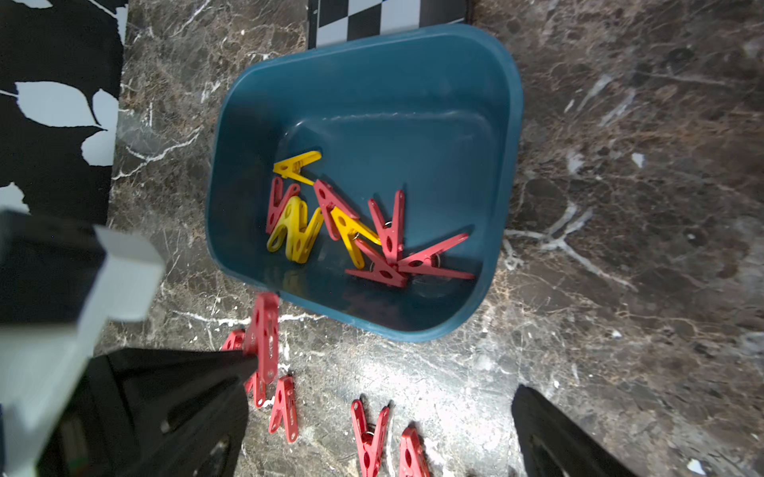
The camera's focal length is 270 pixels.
**If you crop this photo a little at a time from the top edge, which of the yellow clothespin at pixel (287, 167) or the red clothespin at pixel (370, 443) gets cut off first?**
the yellow clothespin

**From the camera's view, to which side is the gripper displaced from the yellow clothespin at pixel (287, 167), left or right?**
right

